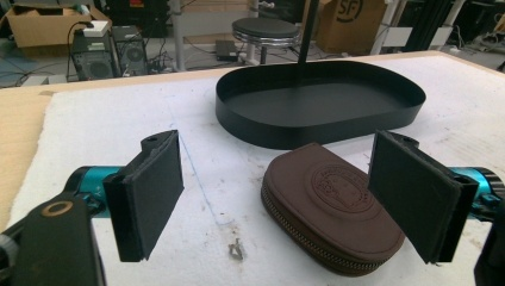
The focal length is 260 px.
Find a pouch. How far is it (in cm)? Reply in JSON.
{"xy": [334, 209], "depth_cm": 18.3}
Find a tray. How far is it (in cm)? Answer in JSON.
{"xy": [322, 100], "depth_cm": 37.2}
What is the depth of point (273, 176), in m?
0.203
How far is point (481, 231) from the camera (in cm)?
21.3
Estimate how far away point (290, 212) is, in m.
0.181
